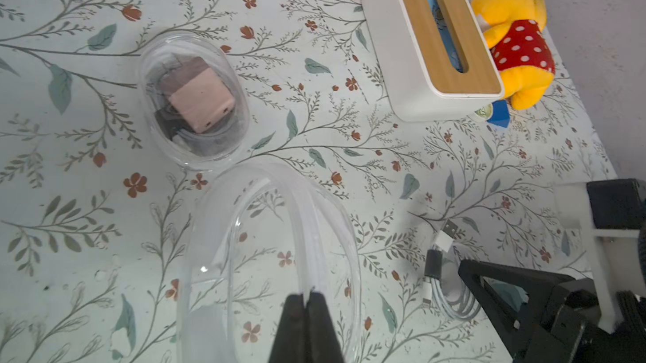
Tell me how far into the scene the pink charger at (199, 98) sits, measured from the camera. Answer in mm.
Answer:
Maybe 240 mm.
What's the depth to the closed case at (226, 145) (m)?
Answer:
0.254 m.
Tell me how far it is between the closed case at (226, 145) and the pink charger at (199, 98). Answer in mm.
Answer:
I get 42 mm.
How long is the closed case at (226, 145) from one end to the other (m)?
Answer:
Maybe 0.127 m.
